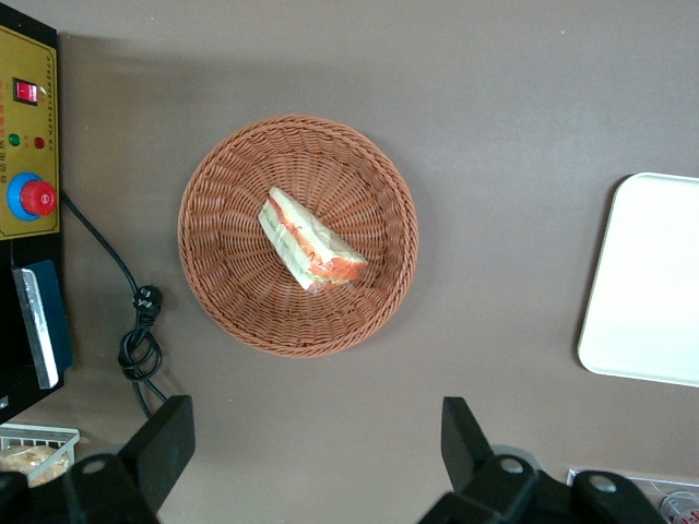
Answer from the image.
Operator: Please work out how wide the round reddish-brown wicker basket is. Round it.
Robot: 29cm wide.
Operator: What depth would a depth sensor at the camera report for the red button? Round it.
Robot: 52cm.
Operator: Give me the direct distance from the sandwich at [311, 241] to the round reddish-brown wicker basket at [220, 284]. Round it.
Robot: Close to 17cm.
